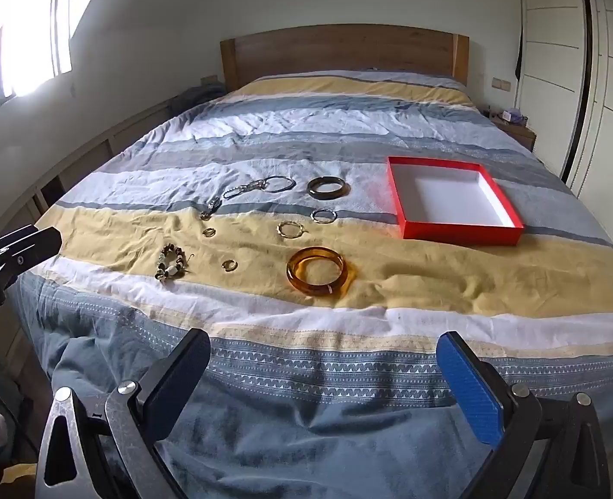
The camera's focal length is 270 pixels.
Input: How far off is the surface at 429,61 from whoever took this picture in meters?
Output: 1.38 meters.
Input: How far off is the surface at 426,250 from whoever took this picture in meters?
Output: 0.33 meters.
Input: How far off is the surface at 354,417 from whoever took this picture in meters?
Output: 0.19 meters.
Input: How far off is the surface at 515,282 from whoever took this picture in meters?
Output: 0.27 meters.
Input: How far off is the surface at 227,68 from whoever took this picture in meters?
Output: 1.71 meters.
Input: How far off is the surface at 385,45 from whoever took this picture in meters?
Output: 1.39 meters.
